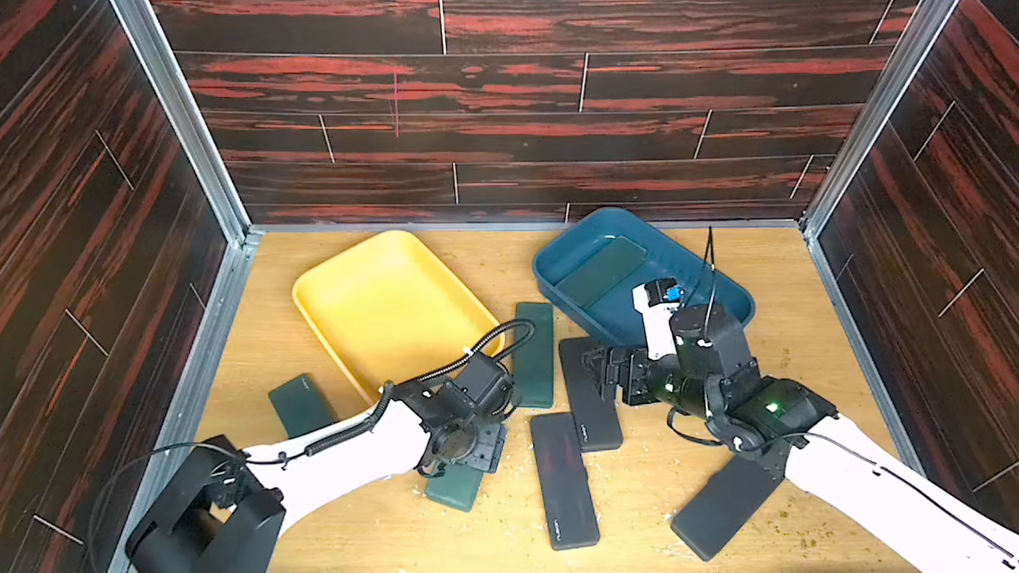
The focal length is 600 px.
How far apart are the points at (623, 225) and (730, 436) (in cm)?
65.2
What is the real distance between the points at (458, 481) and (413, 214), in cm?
59.2
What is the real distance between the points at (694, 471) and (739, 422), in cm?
37.9
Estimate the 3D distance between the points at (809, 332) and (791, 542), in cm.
38.5
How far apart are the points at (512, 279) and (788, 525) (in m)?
0.597
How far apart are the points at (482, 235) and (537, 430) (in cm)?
43.4
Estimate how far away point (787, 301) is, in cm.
110.0
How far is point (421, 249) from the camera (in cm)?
110.1
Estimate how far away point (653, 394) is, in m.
0.694
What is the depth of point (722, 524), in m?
0.843
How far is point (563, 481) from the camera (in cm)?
88.2
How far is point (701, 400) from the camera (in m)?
0.596
